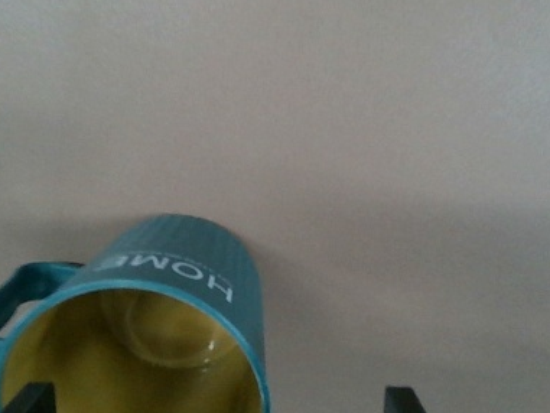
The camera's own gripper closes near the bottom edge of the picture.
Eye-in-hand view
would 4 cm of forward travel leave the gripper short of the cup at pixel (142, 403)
Yep
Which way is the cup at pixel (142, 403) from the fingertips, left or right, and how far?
Left 3.7 cm
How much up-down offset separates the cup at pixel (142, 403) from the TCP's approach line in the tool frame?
Down 3.2 cm
